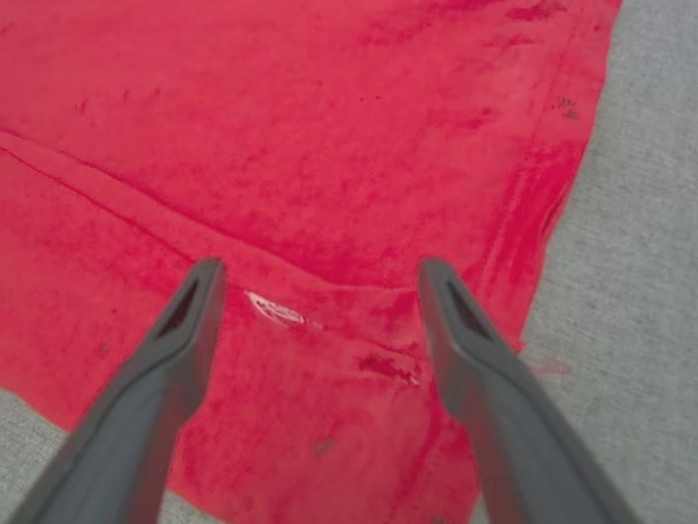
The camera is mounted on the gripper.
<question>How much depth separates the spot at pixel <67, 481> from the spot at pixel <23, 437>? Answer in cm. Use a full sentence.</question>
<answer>From the viewpoint, the spot at pixel <23, 437> is farther than the spot at pixel <67, 481> by approximately 8.9 cm.</answer>
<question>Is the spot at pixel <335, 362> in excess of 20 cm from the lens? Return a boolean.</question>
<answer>False</answer>
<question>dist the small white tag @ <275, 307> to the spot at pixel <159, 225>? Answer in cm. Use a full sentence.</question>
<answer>The estimated distance from the spot at pixel <159, 225> to the small white tag @ <275, 307> is 5.2 cm.</answer>
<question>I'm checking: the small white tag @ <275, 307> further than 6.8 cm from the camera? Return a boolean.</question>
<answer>True</answer>
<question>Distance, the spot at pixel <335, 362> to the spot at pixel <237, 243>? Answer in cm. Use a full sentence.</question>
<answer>The distance of the spot at pixel <335, 362> from the spot at pixel <237, 243> is about 5.1 cm.</answer>
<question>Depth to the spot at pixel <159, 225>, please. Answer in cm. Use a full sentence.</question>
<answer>From the viewpoint of this photo, the spot at pixel <159, 225> is 16.5 cm away.</answer>
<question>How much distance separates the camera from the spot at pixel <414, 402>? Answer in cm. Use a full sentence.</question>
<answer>The spot at pixel <414, 402> appears at a camera distance of 15.0 cm.</answer>
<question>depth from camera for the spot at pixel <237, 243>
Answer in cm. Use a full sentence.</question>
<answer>The distance between the lens and the spot at pixel <237, 243> is 16.3 cm.</answer>
